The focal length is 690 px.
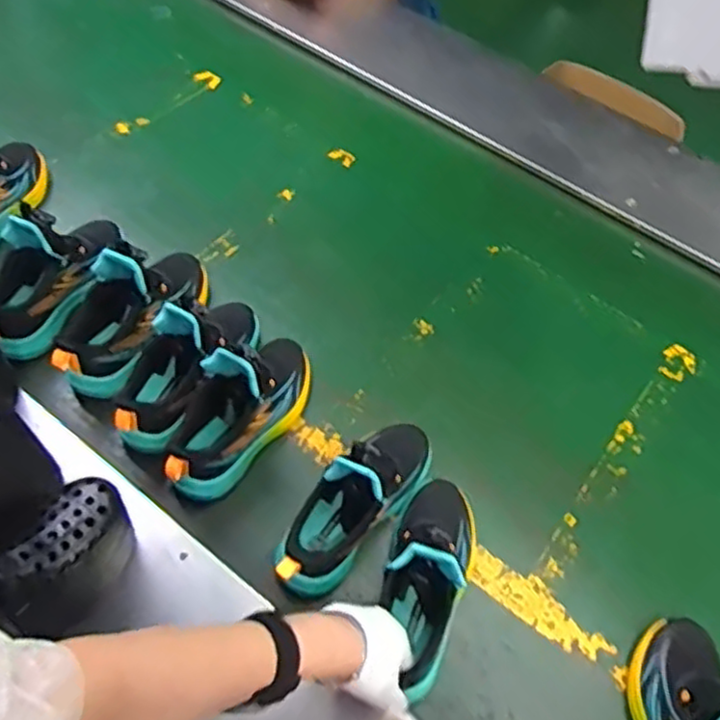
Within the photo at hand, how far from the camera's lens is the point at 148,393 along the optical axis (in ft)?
2.640

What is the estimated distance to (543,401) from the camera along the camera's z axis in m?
0.876

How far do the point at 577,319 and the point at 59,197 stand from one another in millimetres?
759

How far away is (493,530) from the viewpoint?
0.788 m

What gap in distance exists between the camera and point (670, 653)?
0.670 metres

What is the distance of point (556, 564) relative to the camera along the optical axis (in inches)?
29.98

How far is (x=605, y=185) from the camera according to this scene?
3.475 ft

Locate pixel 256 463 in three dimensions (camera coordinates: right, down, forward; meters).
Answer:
(-0.119, 0.119, 0.812)

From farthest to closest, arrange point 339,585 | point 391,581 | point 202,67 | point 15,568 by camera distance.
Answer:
1. point 202,67
2. point 339,585
3. point 391,581
4. point 15,568

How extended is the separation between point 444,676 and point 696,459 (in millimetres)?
408

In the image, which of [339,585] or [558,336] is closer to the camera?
[339,585]

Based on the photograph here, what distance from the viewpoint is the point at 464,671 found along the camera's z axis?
707 millimetres

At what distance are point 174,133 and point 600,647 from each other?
932mm

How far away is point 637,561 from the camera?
0.766 metres

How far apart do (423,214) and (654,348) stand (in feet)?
1.252

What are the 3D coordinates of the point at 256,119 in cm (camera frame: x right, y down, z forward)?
(-16.9, -39.5, 113.0)

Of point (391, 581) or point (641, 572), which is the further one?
point (641, 572)

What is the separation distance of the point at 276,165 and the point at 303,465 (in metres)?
0.502

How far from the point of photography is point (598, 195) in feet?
3.494

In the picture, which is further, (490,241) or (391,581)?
(490,241)

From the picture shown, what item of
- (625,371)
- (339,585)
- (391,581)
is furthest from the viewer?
(625,371)

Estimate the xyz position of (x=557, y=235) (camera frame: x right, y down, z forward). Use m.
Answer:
(0.296, -0.187, 1.029)

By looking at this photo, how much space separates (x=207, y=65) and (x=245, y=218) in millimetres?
382
